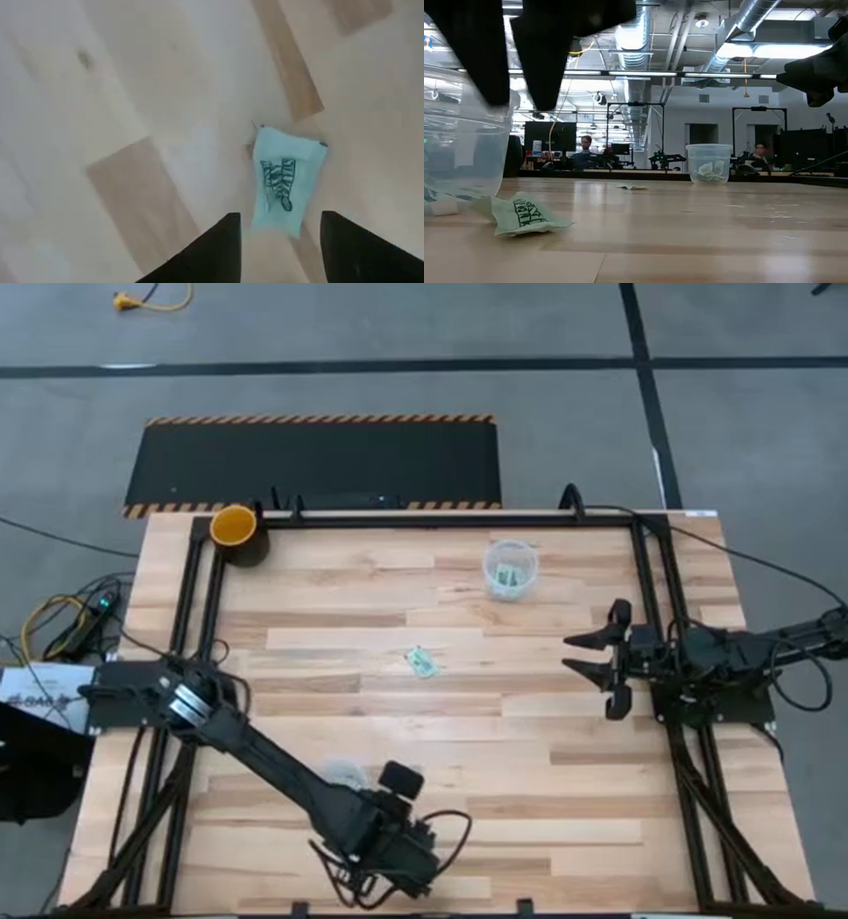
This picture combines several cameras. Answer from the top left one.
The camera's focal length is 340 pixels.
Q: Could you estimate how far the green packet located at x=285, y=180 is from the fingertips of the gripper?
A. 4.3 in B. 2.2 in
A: B. 2.2 in
